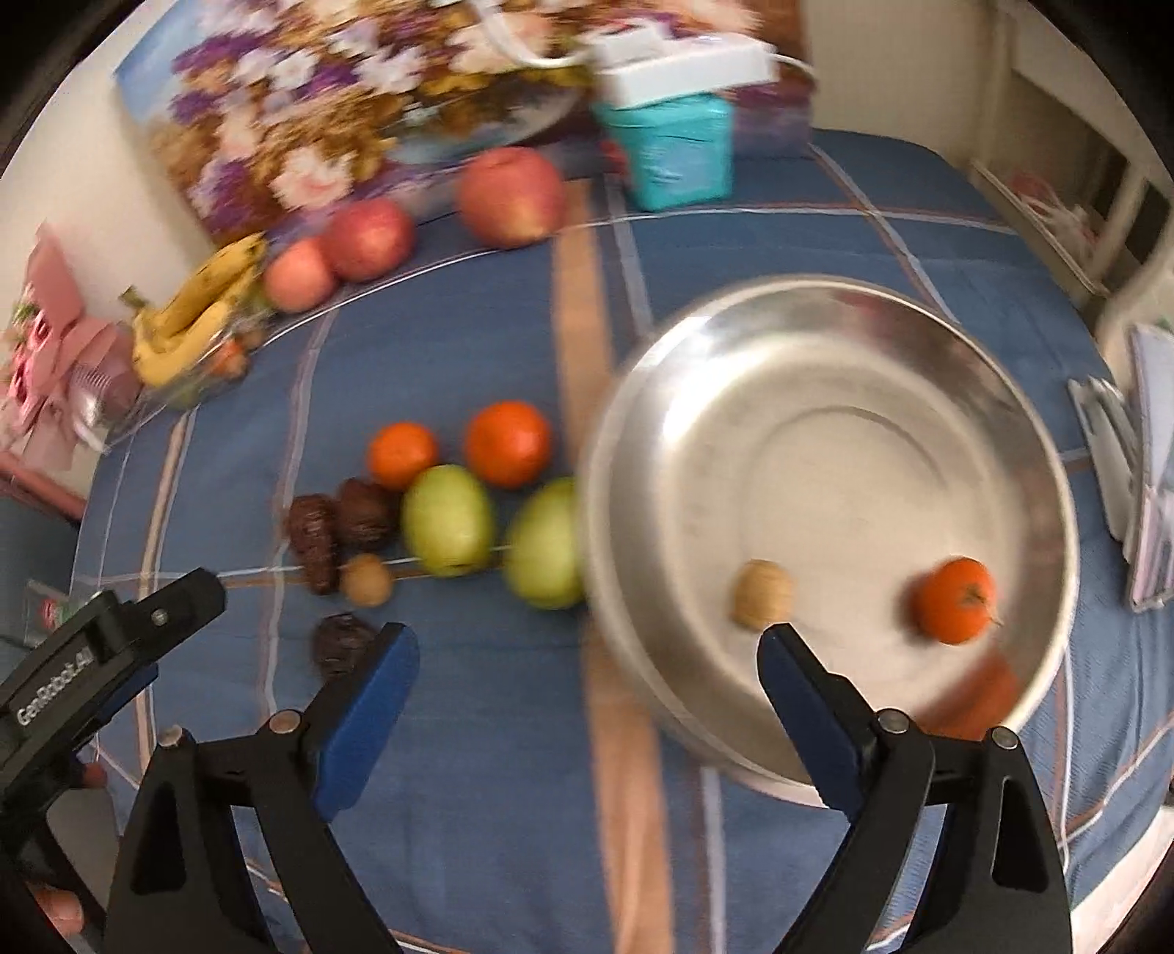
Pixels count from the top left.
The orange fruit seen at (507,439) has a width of 4 cm.
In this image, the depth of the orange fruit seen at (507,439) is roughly 19 cm.
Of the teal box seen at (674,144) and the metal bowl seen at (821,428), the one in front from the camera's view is the metal bowl.
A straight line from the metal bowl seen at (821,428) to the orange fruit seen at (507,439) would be 14 cm long.
